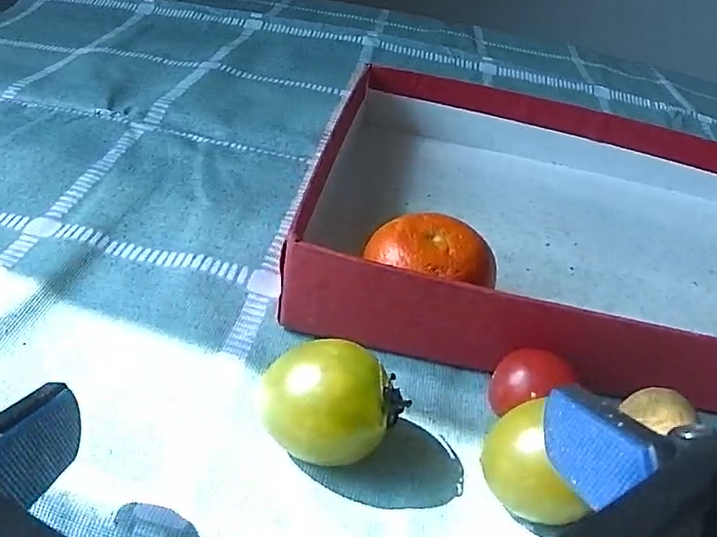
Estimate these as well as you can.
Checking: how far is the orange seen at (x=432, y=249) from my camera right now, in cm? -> 22.1 centimeters.
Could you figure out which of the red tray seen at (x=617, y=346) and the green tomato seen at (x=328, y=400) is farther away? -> It's the red tray.
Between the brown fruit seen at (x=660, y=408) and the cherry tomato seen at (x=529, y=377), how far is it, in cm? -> 4.0 centimeters or so.
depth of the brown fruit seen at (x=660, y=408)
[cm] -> About 17.9 centimeters from the camera.
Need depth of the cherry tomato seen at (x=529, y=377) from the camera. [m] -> It's roughly 0.194 meters from the lens.
